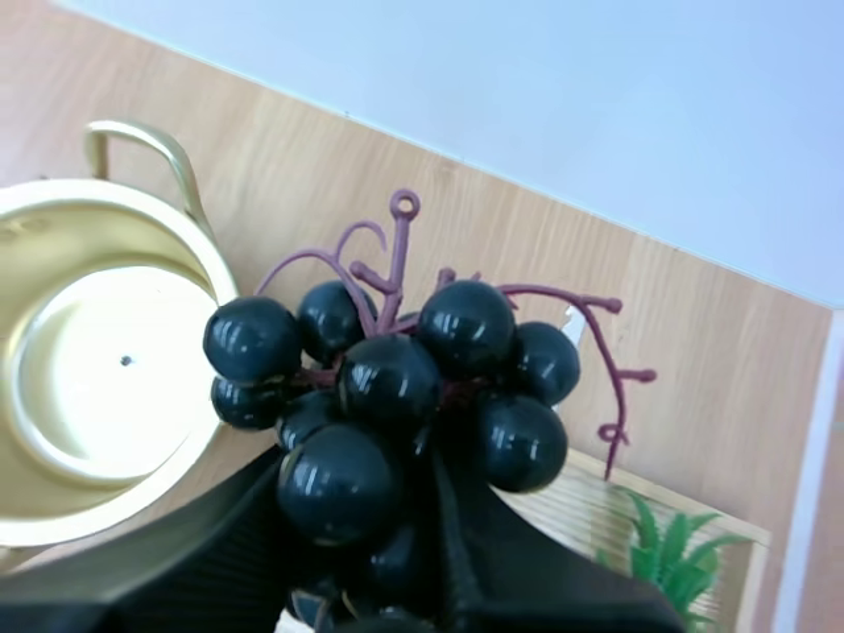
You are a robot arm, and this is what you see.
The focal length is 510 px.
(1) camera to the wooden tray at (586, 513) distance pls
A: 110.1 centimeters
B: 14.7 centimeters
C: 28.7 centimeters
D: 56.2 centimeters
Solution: C
